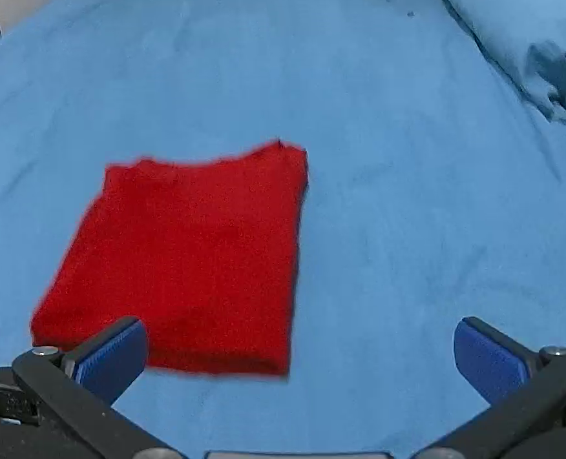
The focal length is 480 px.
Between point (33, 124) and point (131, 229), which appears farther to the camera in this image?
point (33, 124)

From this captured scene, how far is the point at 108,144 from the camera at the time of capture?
62.1cm

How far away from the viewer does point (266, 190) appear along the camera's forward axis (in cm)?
53.0

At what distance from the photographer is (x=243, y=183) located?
1.782 ft

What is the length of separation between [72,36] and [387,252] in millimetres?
972

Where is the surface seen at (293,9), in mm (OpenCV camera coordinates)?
(24, -557, 1136)

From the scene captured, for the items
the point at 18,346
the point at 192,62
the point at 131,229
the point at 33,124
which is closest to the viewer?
the point at 18,346

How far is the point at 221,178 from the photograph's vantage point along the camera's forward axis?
1.804 ft

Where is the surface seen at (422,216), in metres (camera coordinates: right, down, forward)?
(0.148, -0.014, 0.498)

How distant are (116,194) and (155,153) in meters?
0.098

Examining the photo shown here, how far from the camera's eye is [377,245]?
18.22 inches

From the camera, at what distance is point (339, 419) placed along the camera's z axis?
0.328 metres

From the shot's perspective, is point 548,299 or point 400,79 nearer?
point 548,299

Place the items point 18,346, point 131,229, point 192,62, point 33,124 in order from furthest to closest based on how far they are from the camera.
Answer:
point 192,62
point 33,124
point 131,229
point 18,346

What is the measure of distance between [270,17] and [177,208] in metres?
0.749

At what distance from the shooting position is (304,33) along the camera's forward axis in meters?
0.971

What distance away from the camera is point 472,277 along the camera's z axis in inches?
16.73

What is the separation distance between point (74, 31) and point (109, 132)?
610mm

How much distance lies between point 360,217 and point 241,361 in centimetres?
20.8

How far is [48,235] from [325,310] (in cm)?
30.2

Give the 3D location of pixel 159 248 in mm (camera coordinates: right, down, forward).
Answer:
(-121, 18, 462)

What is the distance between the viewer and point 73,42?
992 mm

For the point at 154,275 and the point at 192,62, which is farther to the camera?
the point at 192,62
